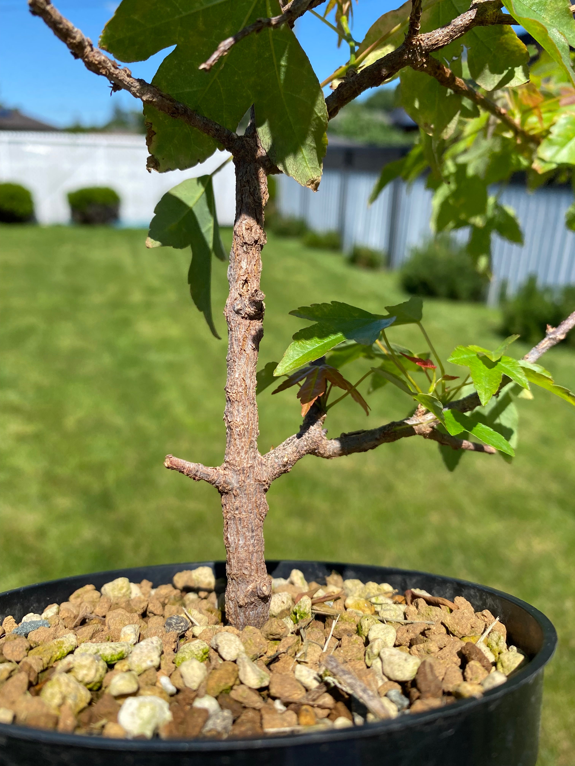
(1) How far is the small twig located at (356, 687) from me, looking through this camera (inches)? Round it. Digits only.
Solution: 12
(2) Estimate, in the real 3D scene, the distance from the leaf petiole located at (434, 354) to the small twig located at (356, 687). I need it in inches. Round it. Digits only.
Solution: 6
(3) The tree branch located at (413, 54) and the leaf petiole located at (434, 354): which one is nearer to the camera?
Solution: tree branch
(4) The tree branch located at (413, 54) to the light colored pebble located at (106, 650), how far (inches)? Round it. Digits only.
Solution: 9
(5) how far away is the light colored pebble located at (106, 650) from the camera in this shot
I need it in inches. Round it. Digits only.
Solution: 13
